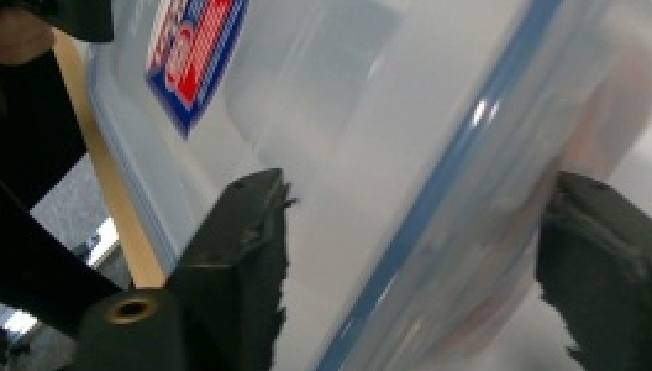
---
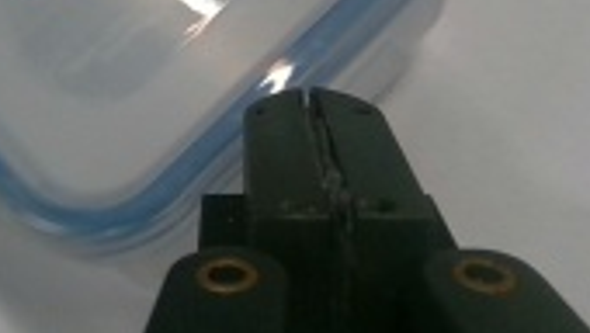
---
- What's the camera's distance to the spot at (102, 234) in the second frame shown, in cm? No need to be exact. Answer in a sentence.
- The camera sees the spot at (102, 234) in the second frame shown at a depth of 15 cm.
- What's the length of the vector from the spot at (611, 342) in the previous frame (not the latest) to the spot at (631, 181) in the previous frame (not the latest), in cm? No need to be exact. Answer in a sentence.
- The segment joining the spot at (611, 342) in the previous frame (not the latest) and the spot at (631, 181) in the previous frame (not the latest) has a length of 10 cm.
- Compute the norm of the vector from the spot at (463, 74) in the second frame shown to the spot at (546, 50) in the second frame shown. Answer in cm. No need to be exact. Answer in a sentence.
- The estimated distance from the spot at (546, 50) in the second frame shown to the spot at (463, 74) in the second frame shown is 2 cm.
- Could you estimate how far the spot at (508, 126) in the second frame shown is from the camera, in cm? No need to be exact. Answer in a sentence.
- Seen from the camera, the spot at (508, 126) in the second frame shown lies at a depth of 16 cm.
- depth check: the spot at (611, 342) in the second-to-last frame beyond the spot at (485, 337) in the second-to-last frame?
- no
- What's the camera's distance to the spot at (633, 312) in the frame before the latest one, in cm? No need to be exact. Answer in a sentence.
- The distance between the lens and the spot at (633, 312) in the frame before the latest one is 7 cm.
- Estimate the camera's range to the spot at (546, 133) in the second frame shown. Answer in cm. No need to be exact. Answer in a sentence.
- From the lens, the spot at (546, 133) in the second frame shown is about 15 cm away.
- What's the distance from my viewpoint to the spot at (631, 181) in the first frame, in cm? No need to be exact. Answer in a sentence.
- From where the picture was taken, the spot at (631, 181) in the first frame is about 15 cm away.
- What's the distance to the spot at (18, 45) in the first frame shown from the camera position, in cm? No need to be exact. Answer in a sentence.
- The distance from the camera to the spot at (18, 45) in the first frame shown is 29 cm.
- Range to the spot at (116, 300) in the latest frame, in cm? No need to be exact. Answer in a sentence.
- The z-distance from the camera to the spot at (116, 300) in the latest frame is 15 cm.
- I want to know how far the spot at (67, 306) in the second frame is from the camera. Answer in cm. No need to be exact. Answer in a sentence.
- Relative to the camera, the spot at (67, 306) in the second frame sits at a depth of 15 cm.
